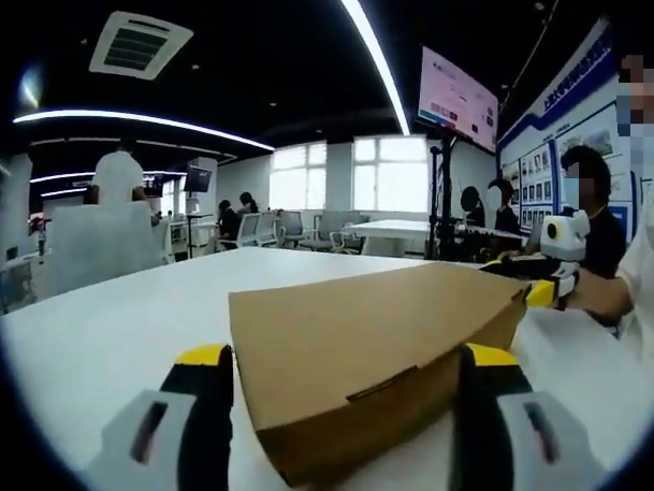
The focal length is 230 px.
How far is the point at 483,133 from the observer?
2.680 ft

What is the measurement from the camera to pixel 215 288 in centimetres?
46.2

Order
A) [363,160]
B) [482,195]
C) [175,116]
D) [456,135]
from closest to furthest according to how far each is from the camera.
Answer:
[456,135], [175,116], [482,195], [363,160]

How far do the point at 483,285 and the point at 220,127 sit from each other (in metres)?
4.859

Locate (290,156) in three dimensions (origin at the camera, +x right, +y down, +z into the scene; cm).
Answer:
(-96.3, -229.6, 549.0)

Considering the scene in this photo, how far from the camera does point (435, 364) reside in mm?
99

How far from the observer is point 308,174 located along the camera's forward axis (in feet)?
17.674

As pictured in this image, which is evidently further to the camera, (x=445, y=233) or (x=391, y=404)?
(x=445, y=233)

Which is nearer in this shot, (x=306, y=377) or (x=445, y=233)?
(x=306, y=377)

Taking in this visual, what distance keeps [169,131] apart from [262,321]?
201.04 inches

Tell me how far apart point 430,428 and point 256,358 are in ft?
0.492

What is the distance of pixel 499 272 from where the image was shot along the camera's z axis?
0.275 meters

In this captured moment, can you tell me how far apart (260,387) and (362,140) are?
213.52 inches

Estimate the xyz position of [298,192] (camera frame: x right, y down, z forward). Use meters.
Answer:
(-0.729, -1.309, 5.520)

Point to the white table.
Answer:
(111, 322)

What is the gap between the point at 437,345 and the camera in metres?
0.109

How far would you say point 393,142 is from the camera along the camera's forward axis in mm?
4551

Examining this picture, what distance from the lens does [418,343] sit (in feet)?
0.373
